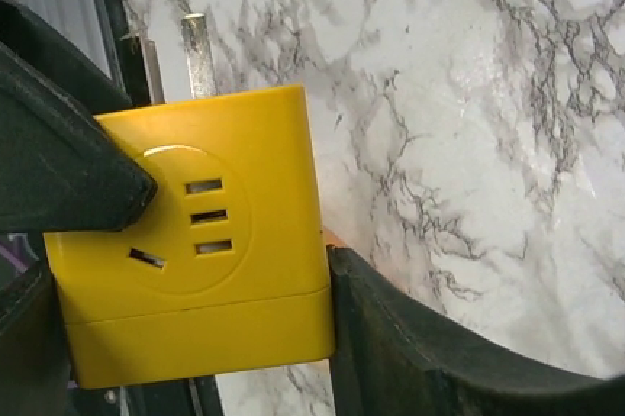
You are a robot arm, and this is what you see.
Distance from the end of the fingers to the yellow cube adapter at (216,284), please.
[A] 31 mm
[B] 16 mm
[A] 31 mm
